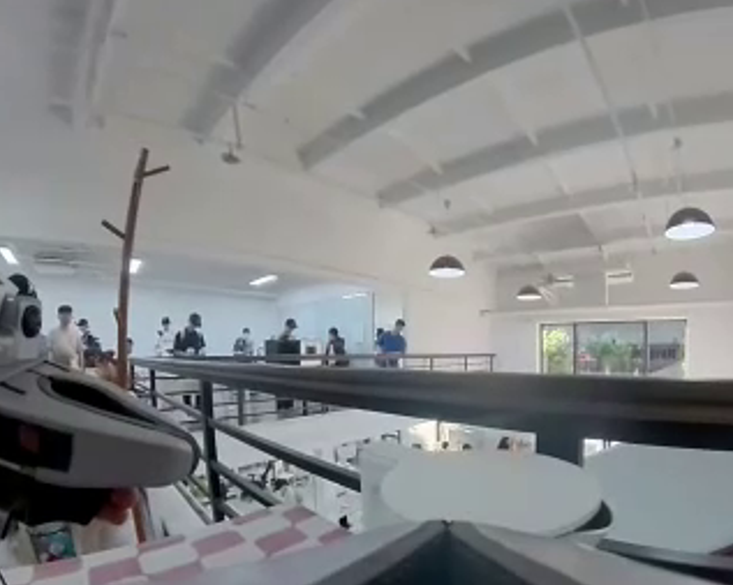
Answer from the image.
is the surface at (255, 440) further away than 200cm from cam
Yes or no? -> No.
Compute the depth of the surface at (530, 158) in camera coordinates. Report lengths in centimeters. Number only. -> 406.8
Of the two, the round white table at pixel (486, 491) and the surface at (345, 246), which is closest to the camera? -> round white table at pixel (486, 491)
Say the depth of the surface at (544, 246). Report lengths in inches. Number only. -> 218.7
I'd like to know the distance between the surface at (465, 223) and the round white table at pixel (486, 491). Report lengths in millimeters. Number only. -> 5978
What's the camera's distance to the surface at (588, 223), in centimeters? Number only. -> 506.2
